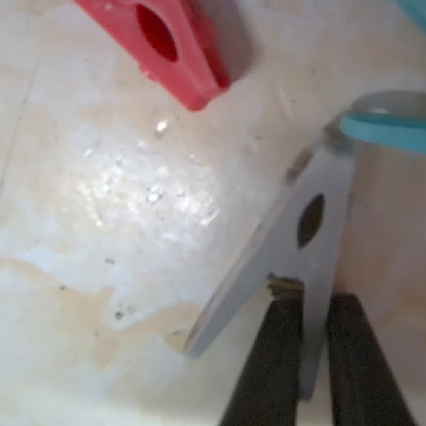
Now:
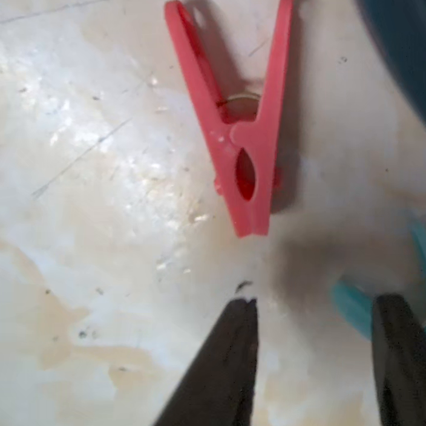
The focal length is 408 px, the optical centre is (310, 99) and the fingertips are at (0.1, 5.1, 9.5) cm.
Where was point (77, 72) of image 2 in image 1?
out of view
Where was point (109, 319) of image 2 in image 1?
[135, 287]
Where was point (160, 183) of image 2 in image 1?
[104, 115]
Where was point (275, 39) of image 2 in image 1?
out of view
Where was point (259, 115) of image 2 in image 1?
out of view
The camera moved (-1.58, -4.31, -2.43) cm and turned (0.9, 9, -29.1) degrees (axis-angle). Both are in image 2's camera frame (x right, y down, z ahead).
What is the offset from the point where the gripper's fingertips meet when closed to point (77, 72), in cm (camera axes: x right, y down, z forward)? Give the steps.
In image 1: out of view, so can't triangulate
Depth by eye: about 10.3 cm
Right of the camera = (x - centre x) * depth / focal length = (77 - 310) * 10.3 / 408 = -5.9 cm
Down from the camera = (y - centre y) * depth / focal length = (72 - 99) * 10.3 / 408 = -0.7 cm
From the fingertips = (right, down, depth) - fingertips = (-5.9, -0.7, 10.3) - (0.1, 5.1, 9.5) = (-6.0, -5.8, 0.8) cm
Would closing now pinch that exact spot? no
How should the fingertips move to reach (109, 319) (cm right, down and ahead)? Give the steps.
In image 1: (135, 287)
Lens distortion: small
Corrected for the turn = (135, 287) rotated by (-0.9, -9, 29.1) degrees = (-28, 176)
Disparity in y = 176 - 319 = -143 px
Pixels from centre = 176 - 99 = 77 px
Depth = (focal length * move down - pixels from centre * move ahead) / disparity = (408 * (-4.31) - 77 * (-2.43)) / (-143) = (-1758.48 - (-187.11)) / (-143) = -1571.37 / (-143) = 11.0 cm
Right of the camera: about -5.4 cm
Down from the camera: about 5.6 cm
From the fingertips = (right, down, depth) - fingertips = (-5.4, 5.6, 11.0) - (0.1, 5.1, 9.5) = (-5.5, 0.5, 1.5) cm
Would closing now pinch that exact spot? no
